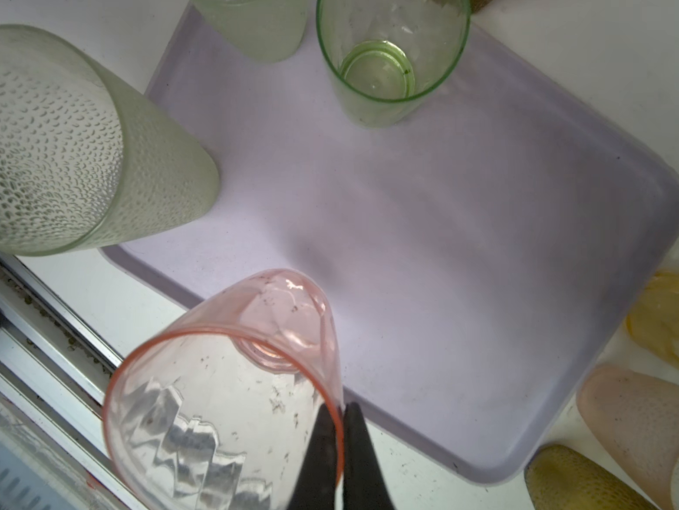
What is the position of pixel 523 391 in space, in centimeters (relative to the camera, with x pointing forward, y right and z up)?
(23.9, 14.9, -10.3)

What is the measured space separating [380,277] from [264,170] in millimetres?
116

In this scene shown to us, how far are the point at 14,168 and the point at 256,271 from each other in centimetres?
13.9

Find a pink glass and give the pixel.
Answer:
[222,376]

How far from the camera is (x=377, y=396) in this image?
0.239 metres

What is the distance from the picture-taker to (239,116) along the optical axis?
8.44 inches

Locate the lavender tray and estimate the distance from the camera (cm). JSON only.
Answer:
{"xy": [466, 209], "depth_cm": 22.3}

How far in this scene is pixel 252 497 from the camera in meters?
0.106

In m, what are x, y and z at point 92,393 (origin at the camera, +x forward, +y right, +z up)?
(0.243, -0.203, -0.106)

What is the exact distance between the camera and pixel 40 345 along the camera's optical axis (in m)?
0.239

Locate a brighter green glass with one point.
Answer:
[390, 48]

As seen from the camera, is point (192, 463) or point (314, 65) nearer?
point (192, 463)

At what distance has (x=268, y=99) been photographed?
0.213 m

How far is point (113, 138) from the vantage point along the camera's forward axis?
107mm

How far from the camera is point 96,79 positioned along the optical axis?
0.105 meters

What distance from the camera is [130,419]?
0.313 feet

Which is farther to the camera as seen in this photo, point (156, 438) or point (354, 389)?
point (354, 389)

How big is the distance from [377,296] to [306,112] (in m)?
0.141

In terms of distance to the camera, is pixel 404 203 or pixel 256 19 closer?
pixel 256 19

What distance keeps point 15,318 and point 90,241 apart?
0.209 m
